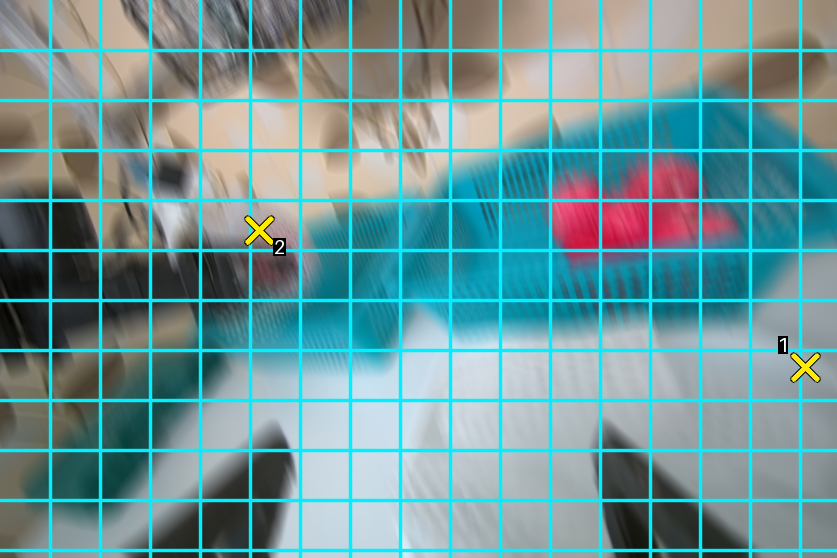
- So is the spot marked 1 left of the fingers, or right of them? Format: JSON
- {"answer": "right"}
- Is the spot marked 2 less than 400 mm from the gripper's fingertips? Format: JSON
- {"answer": true}
